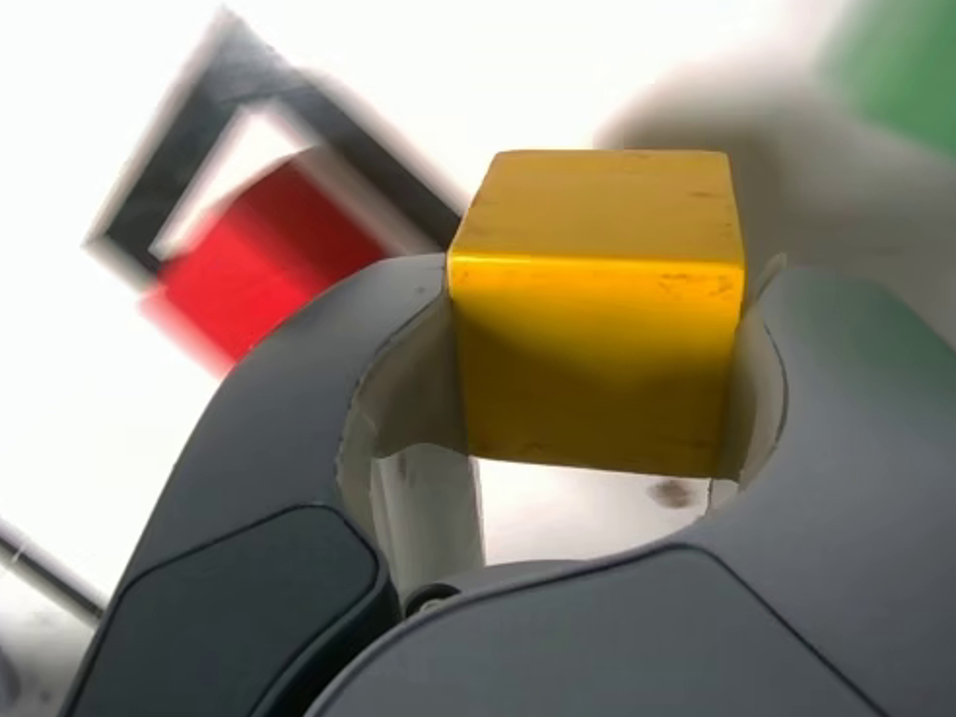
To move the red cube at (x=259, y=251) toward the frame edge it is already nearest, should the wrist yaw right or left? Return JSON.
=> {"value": "right"}
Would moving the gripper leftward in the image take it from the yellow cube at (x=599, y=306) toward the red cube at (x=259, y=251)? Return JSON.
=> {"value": "yes"}
